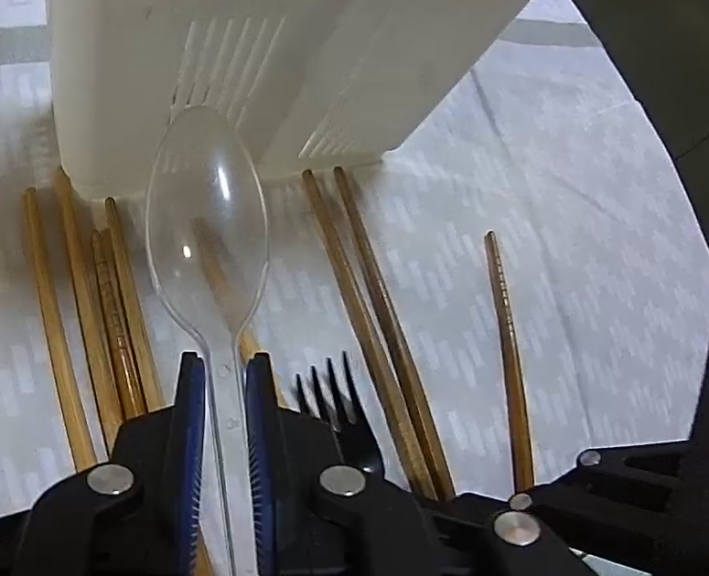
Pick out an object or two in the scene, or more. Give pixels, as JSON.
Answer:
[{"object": "clear plastic spoon", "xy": [209, 219]}]

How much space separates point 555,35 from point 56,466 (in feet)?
1.261

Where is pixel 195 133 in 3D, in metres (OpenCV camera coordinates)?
(-0.040, -0.039, 0.135)

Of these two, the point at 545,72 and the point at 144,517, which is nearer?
the point at 144,517

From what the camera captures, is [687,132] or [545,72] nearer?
[545,72]

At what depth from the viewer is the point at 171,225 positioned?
0.424ft

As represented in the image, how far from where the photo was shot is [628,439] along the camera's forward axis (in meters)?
0.259

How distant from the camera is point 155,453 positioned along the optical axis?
0.084m

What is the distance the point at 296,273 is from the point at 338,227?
2.8cm

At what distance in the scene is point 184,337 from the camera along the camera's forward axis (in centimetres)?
18.4

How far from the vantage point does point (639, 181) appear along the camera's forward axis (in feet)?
1.088

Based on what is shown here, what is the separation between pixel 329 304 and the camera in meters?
0.211

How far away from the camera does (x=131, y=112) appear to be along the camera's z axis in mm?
138

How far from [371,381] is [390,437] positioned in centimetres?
2.2

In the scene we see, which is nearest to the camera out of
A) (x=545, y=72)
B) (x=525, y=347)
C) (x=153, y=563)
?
(x=153, y=563)

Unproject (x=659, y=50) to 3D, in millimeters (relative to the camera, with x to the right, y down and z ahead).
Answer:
(468, -321, 688)

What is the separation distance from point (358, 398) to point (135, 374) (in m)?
0.080

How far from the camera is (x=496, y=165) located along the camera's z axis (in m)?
0.273
